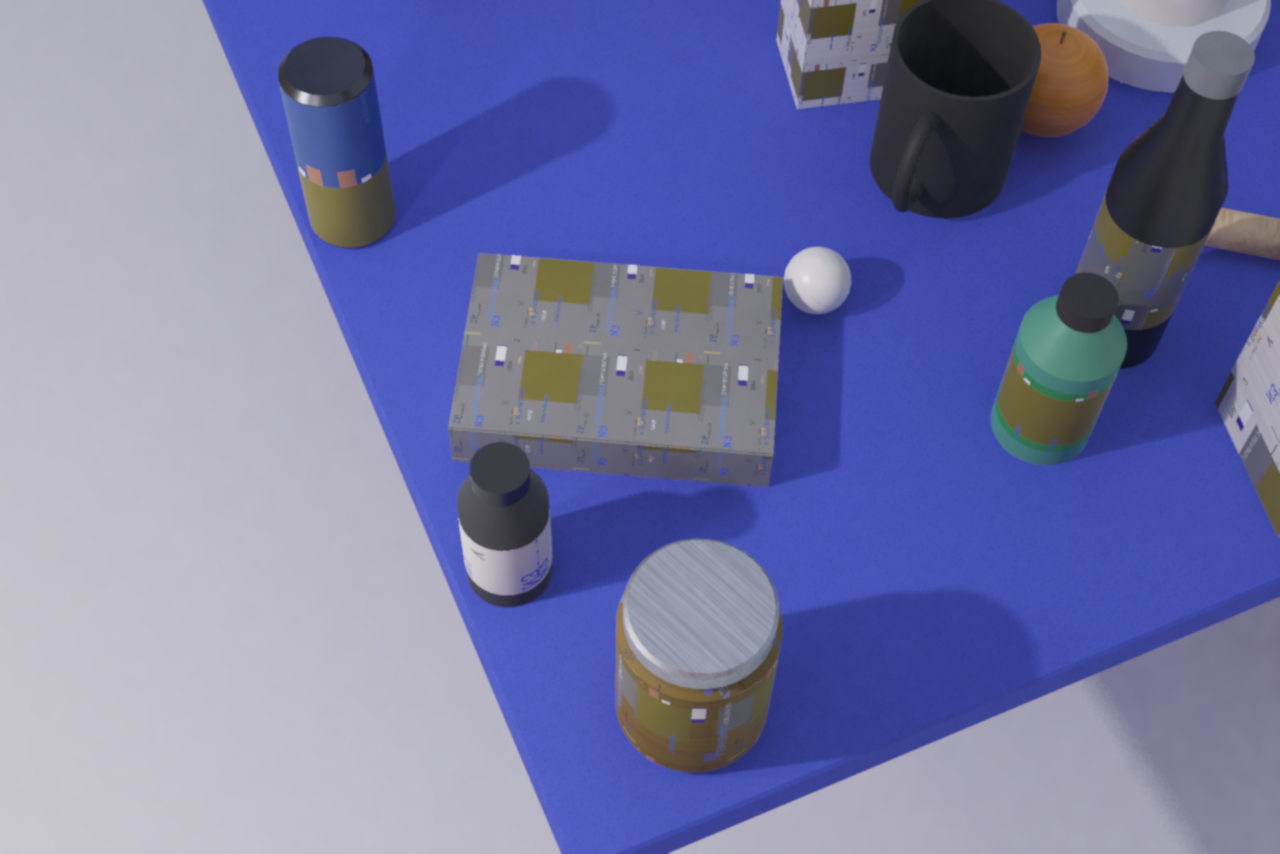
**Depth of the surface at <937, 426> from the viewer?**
The camera is 101.5 centimetres from the surface at <937, 426>.

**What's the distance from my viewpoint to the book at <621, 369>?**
About 99.1 centimetres from the camera.

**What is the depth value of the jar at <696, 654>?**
About 80.8 centimetres.

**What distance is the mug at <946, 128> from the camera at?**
Around 103.0 centimetres.

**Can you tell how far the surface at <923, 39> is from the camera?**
107.8 centimetres from the camera.

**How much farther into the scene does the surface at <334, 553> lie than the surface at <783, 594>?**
The surface at <334, 553> is farther by 73.7 centimetres.

